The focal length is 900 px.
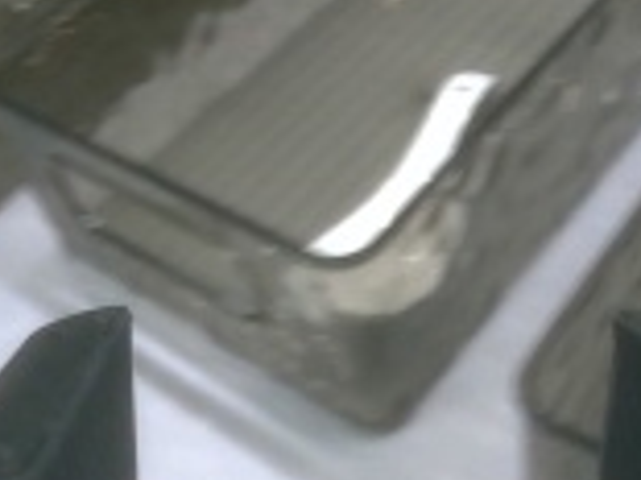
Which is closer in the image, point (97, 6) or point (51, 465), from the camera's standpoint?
point (51, 465)

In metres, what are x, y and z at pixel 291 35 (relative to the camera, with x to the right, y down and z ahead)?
(-0.013, -0.086, 0.388)

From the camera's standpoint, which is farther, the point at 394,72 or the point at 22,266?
the point at 394,72

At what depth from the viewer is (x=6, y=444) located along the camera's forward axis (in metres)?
0.069

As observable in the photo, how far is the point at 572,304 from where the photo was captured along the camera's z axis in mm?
180

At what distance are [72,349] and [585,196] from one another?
241 millimetres

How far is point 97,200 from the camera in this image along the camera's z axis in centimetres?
27.1

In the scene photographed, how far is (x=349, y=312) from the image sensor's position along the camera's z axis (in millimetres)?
211

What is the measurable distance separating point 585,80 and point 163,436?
6.27 inches

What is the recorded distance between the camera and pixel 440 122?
333 millimetres

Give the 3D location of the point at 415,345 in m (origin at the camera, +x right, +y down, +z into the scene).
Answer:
(0.025, 0.029, 0.241)

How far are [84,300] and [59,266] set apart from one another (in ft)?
0.067

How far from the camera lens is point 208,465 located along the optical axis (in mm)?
255

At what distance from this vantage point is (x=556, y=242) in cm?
29.1

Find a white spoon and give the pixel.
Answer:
(415, 167)

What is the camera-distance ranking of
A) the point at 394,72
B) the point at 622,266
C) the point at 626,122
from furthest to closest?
1. the point at 394,72
2. the point at 626,122
3. the point at 622,266

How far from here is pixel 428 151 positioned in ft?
1.066

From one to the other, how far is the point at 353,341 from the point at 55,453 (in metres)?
0.154
